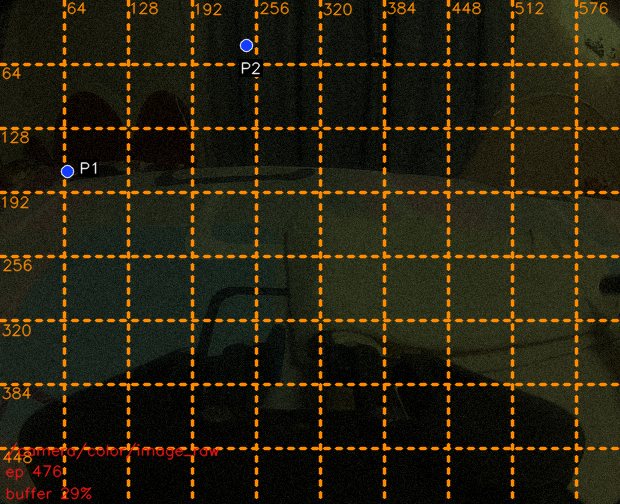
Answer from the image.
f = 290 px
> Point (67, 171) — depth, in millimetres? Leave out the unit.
1026
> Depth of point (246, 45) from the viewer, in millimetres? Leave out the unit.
907
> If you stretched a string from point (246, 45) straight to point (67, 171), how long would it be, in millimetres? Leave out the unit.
1037
